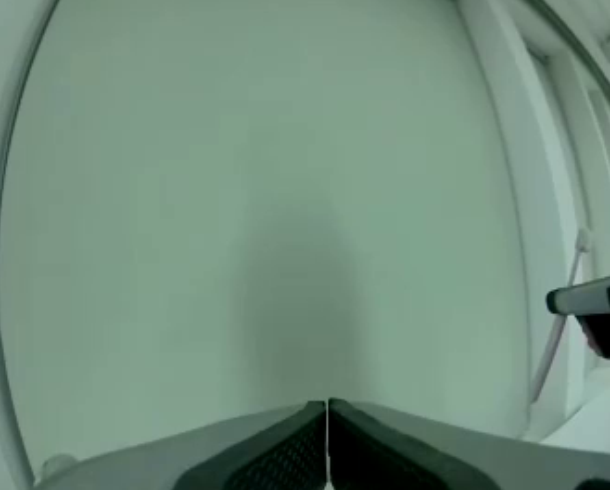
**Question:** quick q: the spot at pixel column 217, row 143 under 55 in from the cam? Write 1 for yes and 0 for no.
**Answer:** 1

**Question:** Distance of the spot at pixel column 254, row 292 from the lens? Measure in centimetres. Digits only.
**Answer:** 54.6

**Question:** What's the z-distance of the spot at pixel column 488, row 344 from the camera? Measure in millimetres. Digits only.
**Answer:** 786

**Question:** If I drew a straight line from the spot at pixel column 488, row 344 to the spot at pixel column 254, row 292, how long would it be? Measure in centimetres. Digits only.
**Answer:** 77.6

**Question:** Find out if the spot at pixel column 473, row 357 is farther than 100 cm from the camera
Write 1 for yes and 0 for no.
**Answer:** 0

